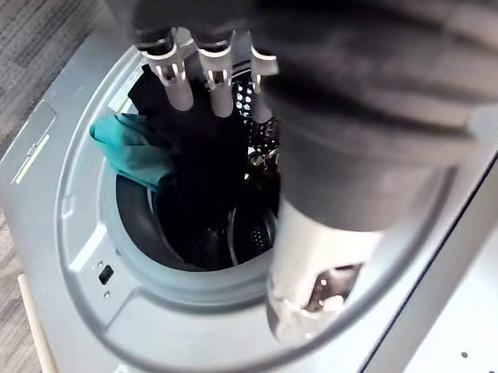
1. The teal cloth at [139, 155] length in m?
0.112 m.
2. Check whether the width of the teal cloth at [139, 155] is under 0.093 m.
Yes.
